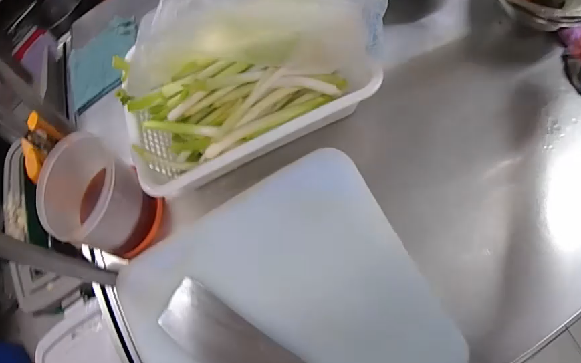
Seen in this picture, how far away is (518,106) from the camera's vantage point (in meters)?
0.58

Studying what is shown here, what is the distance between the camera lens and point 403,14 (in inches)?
27.40

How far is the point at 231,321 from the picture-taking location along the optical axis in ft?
1.70

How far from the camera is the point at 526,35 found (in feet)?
2.00

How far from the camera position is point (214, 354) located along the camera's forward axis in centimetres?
50.5

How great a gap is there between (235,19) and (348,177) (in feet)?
0.88

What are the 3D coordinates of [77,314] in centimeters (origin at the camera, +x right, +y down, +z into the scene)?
(-51.3, 27.8, 81.1)

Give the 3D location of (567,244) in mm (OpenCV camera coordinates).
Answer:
(402, 96, 501)

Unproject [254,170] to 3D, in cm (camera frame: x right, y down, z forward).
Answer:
(-5.6, -1.6, 63.0)

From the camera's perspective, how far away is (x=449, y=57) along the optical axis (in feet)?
2.13

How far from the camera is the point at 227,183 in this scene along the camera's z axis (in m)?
0.64

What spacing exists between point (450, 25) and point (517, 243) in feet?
1.34

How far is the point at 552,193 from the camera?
0.52 meters

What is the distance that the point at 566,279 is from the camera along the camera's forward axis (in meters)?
0.48
